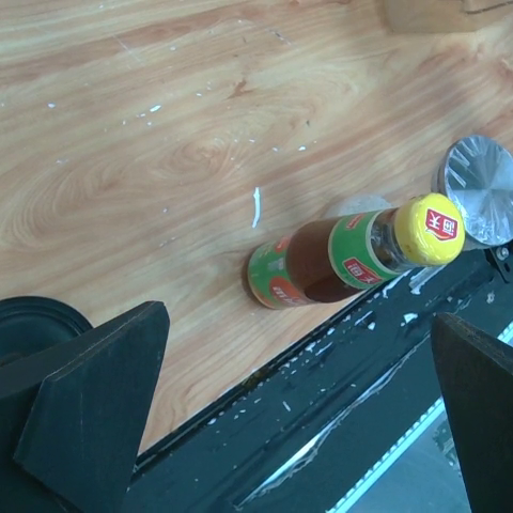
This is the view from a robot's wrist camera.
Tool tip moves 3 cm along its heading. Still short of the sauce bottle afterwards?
Yes.
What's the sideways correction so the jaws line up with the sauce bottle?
About 2.3 cm to the right.
